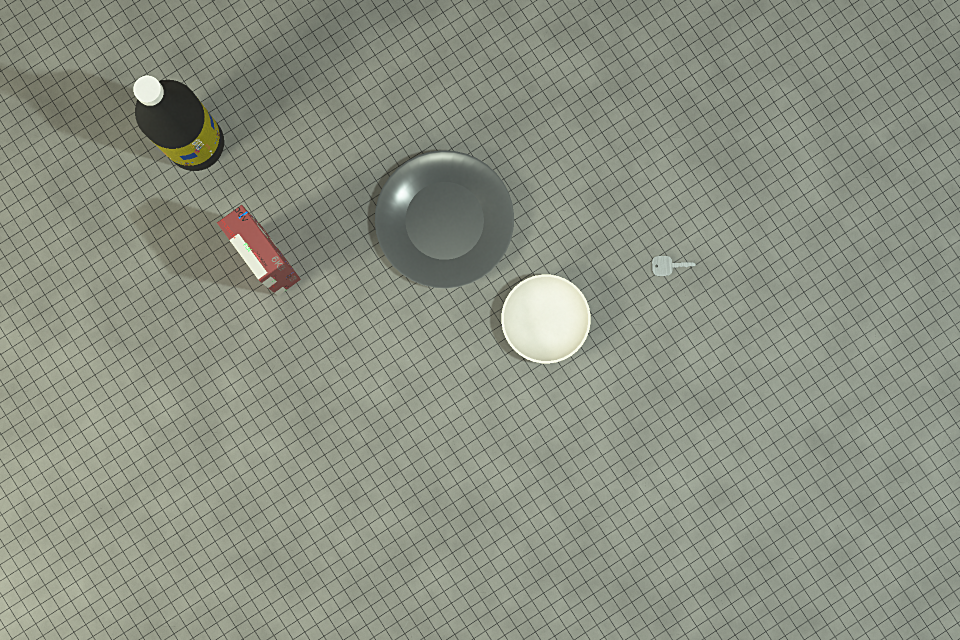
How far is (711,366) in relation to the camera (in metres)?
2.028

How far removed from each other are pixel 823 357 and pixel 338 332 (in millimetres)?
622

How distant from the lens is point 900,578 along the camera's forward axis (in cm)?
200.6

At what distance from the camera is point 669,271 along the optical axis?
2.035 metres

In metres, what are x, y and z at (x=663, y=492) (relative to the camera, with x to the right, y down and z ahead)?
(0.233, 0.219, 2.014)

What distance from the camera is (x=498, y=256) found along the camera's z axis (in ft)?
6.635

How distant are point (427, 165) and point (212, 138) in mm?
275

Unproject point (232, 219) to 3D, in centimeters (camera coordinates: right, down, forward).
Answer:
(-29.1, -11.8, 186.2)

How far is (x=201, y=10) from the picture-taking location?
206.5 cm

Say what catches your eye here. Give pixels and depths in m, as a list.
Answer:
- bottle [177, 123]: 1.837 m
- box [258, 250]: 1.859 m

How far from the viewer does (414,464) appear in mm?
2016

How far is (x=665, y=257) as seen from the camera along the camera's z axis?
203.6 cm

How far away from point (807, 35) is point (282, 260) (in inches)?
29.62

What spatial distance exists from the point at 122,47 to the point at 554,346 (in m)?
0.682

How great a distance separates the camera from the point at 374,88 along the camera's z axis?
2057 millimetres
